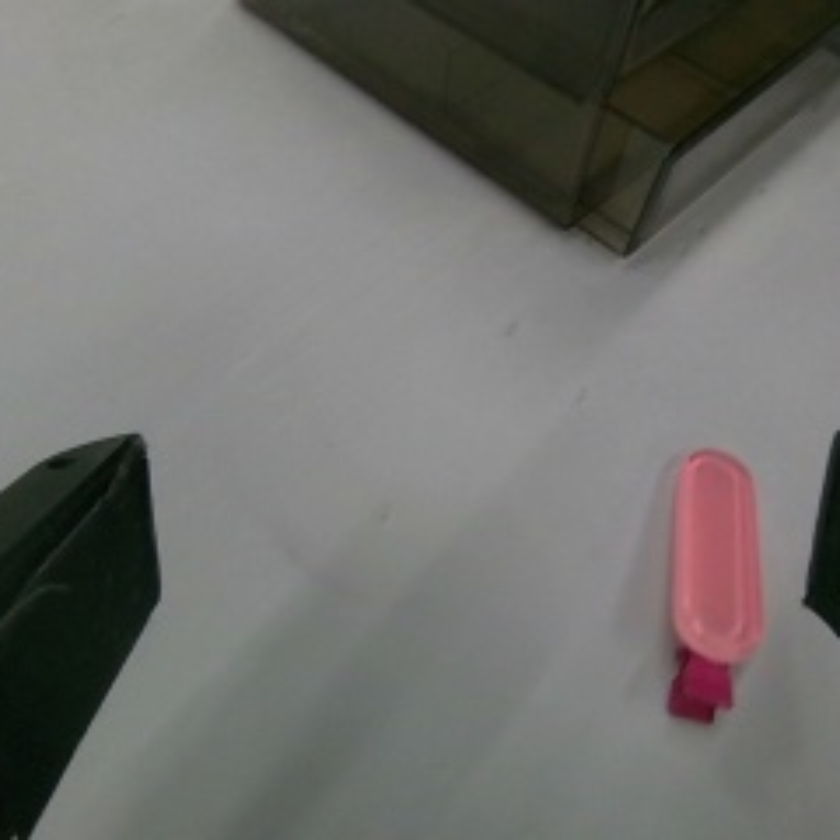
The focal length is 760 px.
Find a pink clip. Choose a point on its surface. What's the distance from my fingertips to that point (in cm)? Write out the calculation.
Where the fingertips would meet: at (474, 470), depth ≈ 11.4 cm
Pink clip: at (715, 533), depth ≈ 14.4 cm
Ahead = object depth - fingertip depth = 14.4 - 11.4 = 3.0 cm
Right of the fingertips ≈ 4.9 cm
Down from the fingertips ≈ 1.4 cm
Total distance = √(ahead² + right² + down²) = √(3.0² + 4.9² + 1.4²) = 5.9 cm
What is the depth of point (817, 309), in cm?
18.2
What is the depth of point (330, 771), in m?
0.125
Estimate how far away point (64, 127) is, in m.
0.198
